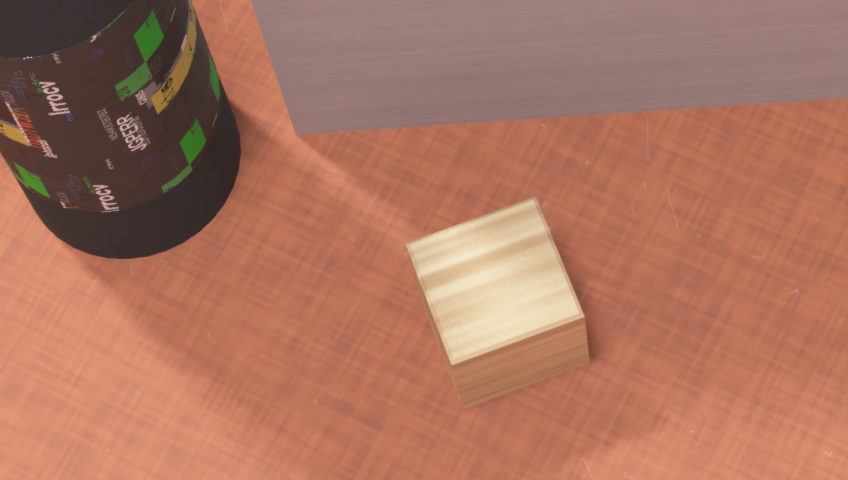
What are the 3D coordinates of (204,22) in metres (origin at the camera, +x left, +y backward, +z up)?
(0.077, -0.918, 0.076)

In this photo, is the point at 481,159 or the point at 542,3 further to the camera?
the point at 481,159

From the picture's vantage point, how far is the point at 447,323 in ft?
2.68

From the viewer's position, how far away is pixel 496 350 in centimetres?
81.5

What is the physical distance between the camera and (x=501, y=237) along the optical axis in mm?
827

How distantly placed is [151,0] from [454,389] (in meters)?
0.17

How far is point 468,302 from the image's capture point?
0.82m

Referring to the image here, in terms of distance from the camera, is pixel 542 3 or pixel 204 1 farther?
pixel 204 1

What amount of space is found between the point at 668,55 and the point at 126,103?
181 millimetres

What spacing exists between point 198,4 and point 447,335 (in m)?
0.18

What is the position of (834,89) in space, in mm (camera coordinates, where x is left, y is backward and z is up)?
(-138, -877, 50)

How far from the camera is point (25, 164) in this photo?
827mm

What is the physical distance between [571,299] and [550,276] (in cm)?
1.0

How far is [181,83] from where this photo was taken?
810 mm

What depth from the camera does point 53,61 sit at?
75.2 centimetres

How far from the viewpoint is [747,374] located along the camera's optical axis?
84.8 cm
